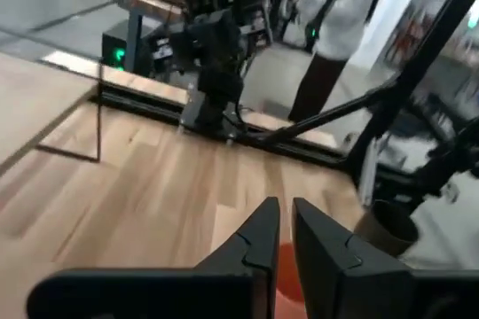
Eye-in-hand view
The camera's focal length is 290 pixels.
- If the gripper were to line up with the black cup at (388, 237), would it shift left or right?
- Right
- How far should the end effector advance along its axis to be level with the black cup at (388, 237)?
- Approx. 22.0 centimeters
